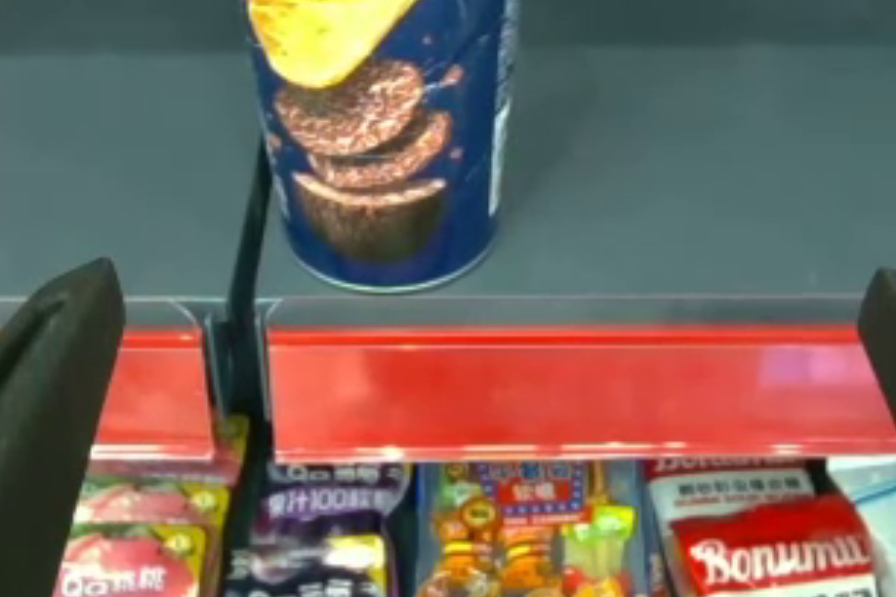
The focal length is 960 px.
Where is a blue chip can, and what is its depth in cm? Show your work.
Pixel: (367, 36)
Edge pixels: (253, 43), (513, 43)
Apparent size = 513 - 253 = 260 px
True size ≈ 6.4 cm
Depth = focal length · true size / apparent size = 960 · 6.4 / 260 = 23.6 cm
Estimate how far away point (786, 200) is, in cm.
30.5
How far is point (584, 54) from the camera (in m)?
0.370
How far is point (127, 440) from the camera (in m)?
0.287
